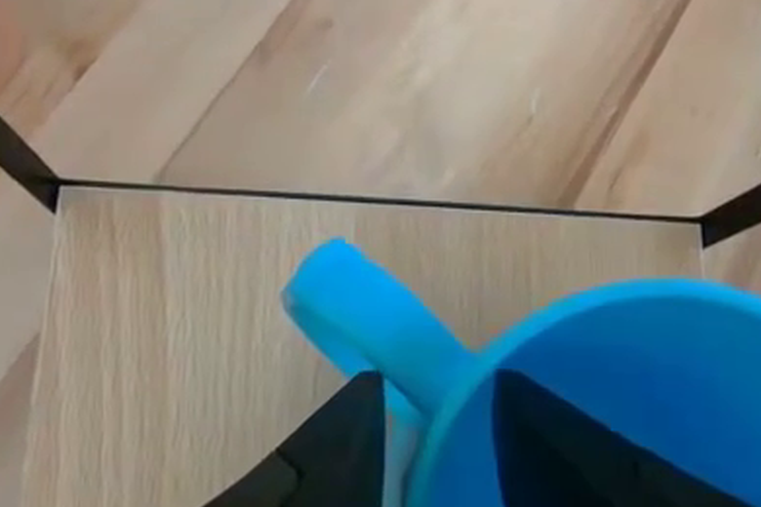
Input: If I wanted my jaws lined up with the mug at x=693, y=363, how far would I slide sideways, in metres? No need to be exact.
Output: I'd say 0.04 metres right.
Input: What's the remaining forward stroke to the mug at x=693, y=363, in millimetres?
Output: That'd be 7 millimetres.
